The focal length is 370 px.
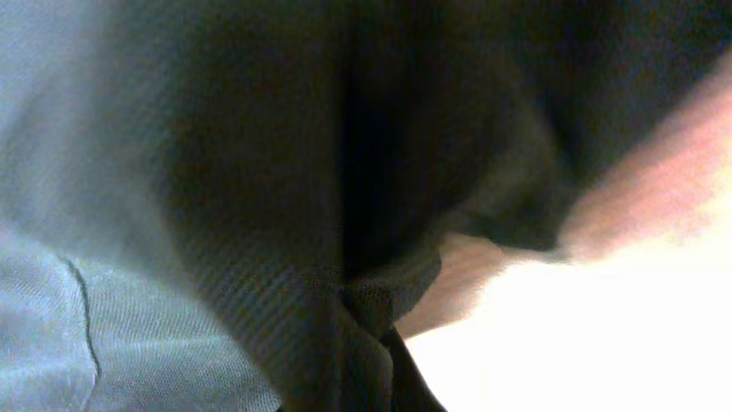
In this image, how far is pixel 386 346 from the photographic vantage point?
2.98 inches

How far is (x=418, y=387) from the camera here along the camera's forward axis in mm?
60

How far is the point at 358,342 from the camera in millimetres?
78

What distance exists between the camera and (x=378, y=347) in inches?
2.98
